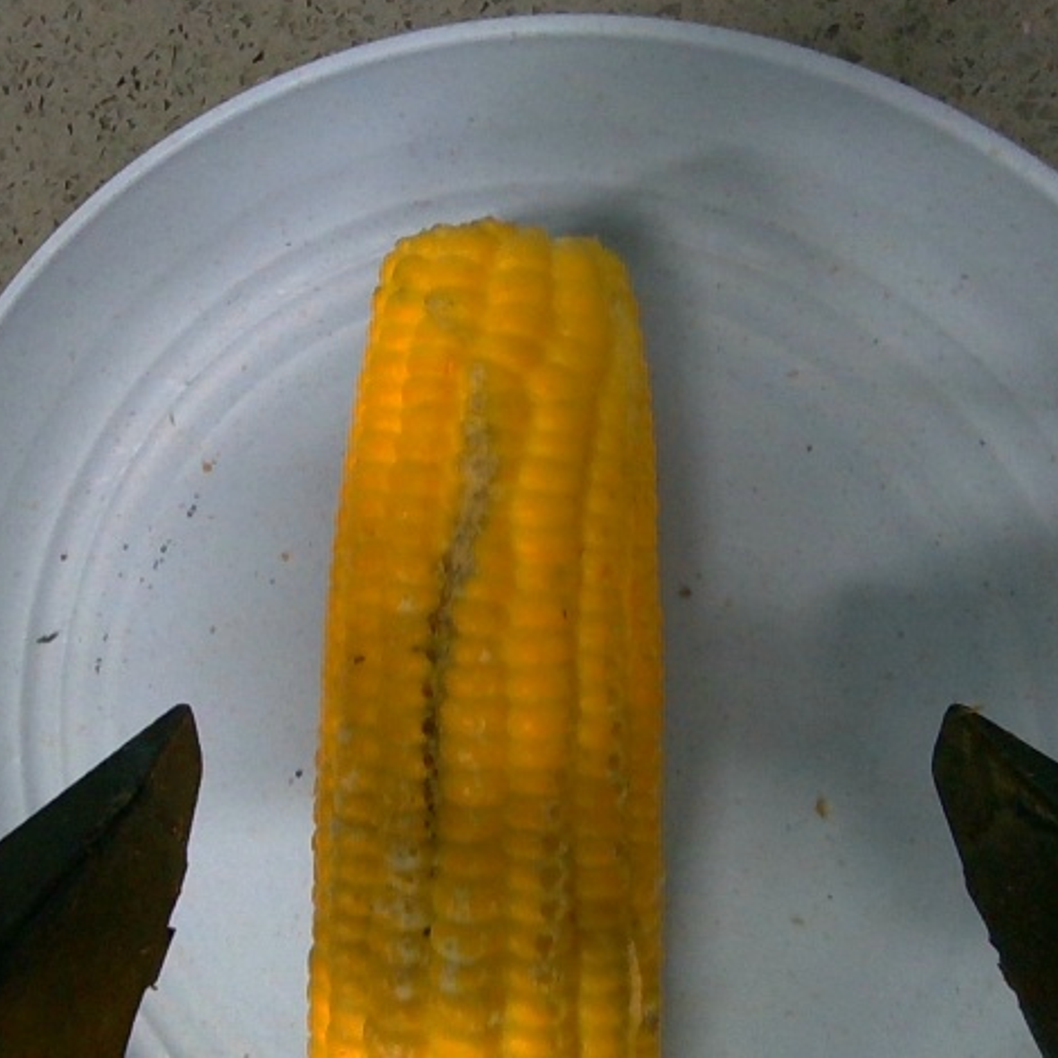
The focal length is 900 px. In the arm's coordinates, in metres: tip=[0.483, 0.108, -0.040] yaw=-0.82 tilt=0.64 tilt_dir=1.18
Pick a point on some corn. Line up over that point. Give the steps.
Corn: pixel (490, 865)
Spot straight below the gripper: (555, 721)
Gap right in the image ≈ -0.007 m
Gap up in the image ≈ -0.017 m
Image right, in the arm's axes = (cos(yaw), sin(yaw)) = (cos(-0.82), sin(-0.82)) = (0.682, -0.731)
Image up, in the arm's axes = (-sin(yaw), cos(yaw)) = (0.731, 0.682)
Move = gap right × image right + gap up × image up = -0.007 × (0.682, -0.731) + (-0.017) × (0.731, 0.682) = (-0.017, -0.006) m
Target = tip + move = (0.483, 0.108) + (-0.017, -0.006) = (0.466, 0.102) m
Distance to move = √((-0.017)² + (-0.006)²) = 0.018 m
Lined up before moving (within 0.02 m)? 0.018 < 0.02, so yes
